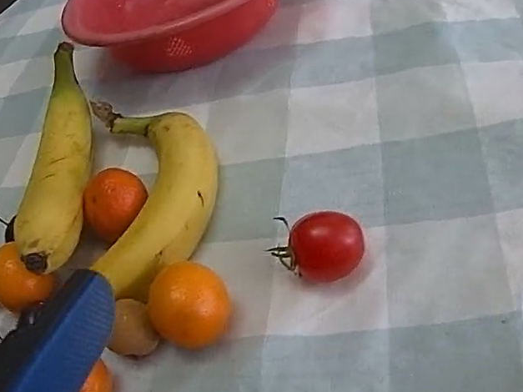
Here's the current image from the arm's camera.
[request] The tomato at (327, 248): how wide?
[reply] 3.2 cm wide.
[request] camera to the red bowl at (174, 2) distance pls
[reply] Roughly 43.8 cm.
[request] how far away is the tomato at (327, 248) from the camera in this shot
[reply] About 21.2 cm.
